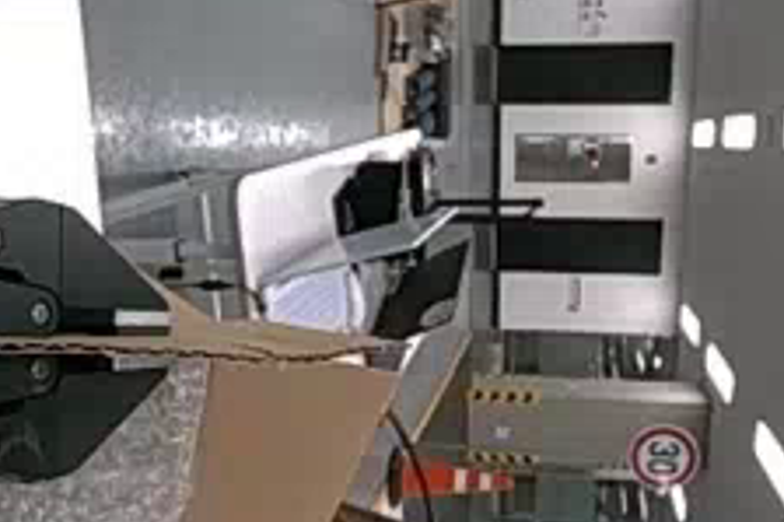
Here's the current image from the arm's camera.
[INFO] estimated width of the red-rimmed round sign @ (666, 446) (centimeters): 48
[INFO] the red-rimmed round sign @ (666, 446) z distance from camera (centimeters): 524
